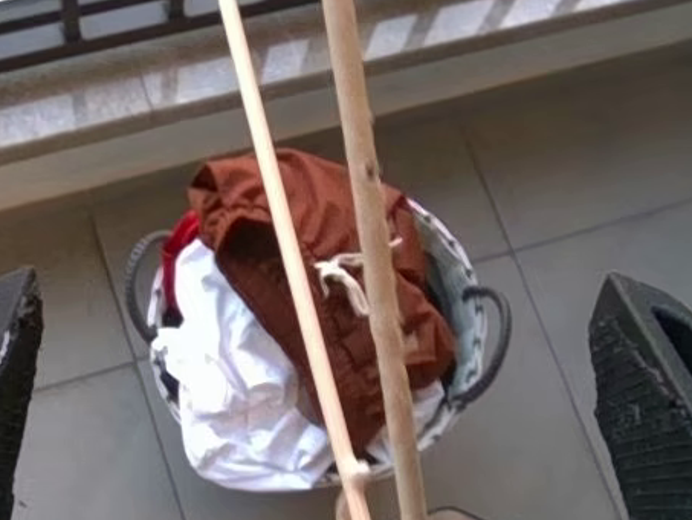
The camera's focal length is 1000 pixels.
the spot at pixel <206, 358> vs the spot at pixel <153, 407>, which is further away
The spot at pixel <153, 407>.
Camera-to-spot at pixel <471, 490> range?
1.45 m.
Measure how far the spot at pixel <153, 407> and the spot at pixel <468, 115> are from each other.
0.68 m.
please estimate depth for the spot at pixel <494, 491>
1.45 m.
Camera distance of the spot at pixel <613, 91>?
1.70 m.
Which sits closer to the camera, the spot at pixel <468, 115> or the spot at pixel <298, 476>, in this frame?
The spot at pixel <298, 476>.
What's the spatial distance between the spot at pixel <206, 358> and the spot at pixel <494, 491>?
0.60 m.
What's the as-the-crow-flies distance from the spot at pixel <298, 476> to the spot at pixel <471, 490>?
0.47 m.
